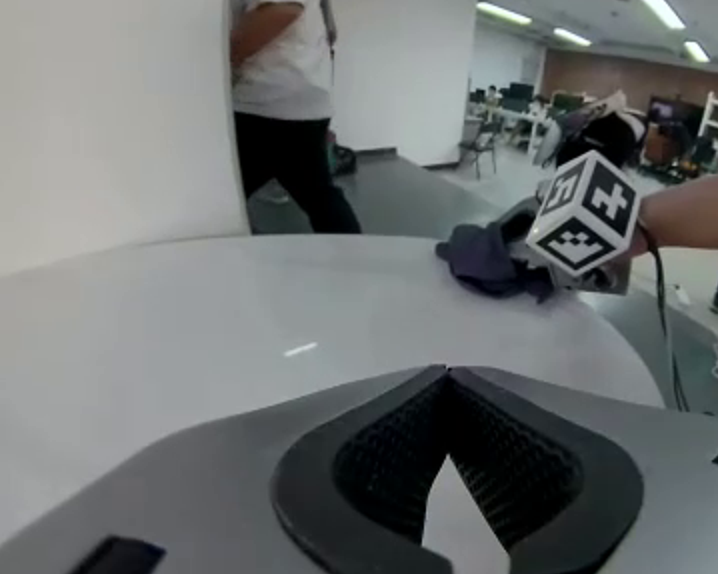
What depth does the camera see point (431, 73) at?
2.894m
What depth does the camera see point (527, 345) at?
0.273m
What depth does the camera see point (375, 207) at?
2.531m
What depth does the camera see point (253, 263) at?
0.403m
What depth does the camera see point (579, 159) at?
0.204m
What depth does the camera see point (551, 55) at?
3.571m
